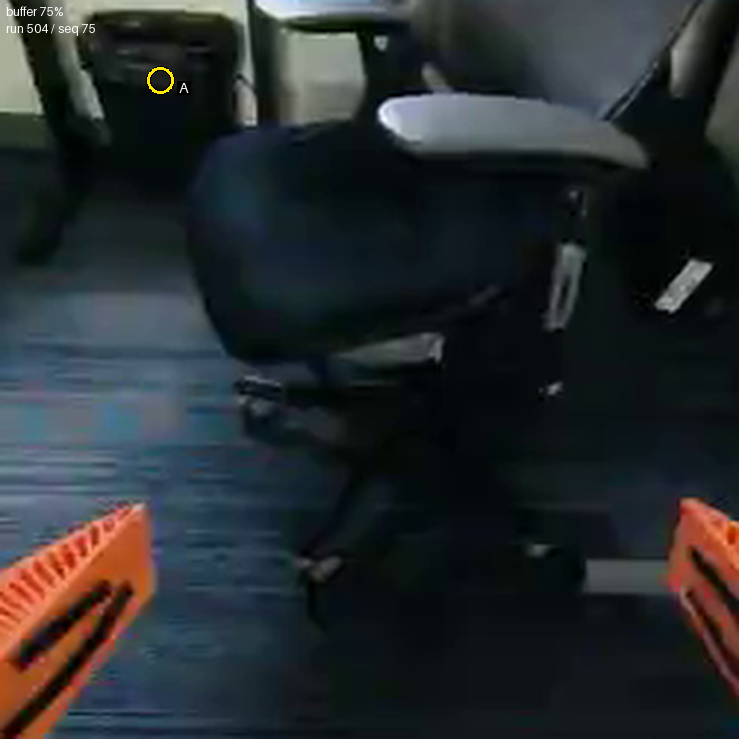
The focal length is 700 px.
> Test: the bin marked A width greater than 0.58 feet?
Yes
